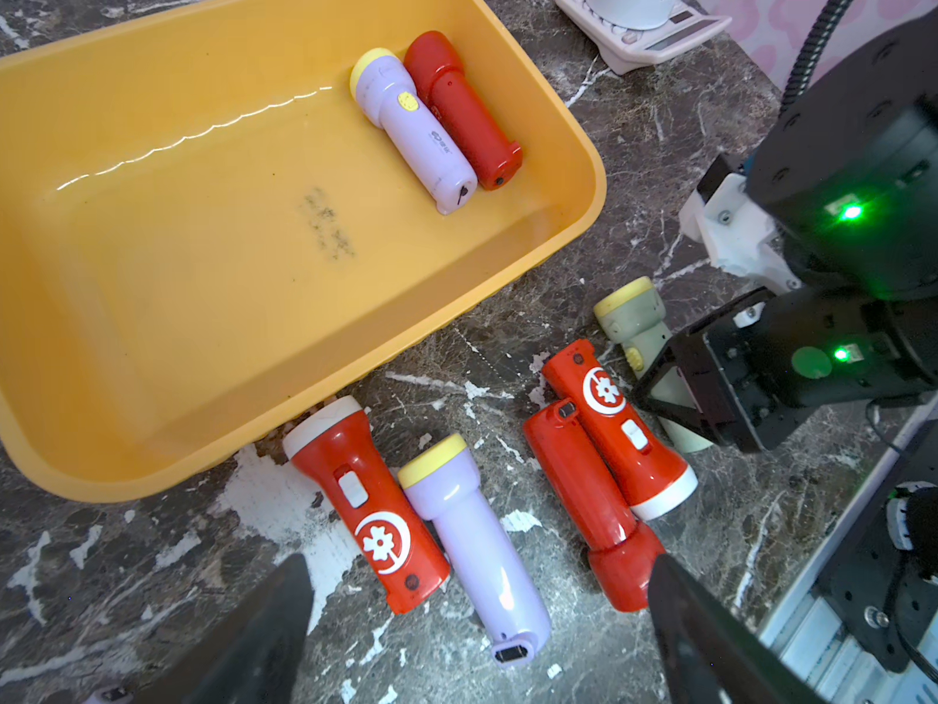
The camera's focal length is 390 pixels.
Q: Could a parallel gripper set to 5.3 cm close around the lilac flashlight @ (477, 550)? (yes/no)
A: yes
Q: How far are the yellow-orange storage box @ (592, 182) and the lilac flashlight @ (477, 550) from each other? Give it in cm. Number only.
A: 23.2
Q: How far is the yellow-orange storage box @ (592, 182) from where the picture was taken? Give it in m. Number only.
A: 0.269
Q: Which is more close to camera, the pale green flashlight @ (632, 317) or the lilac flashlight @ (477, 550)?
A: lilac flashlight
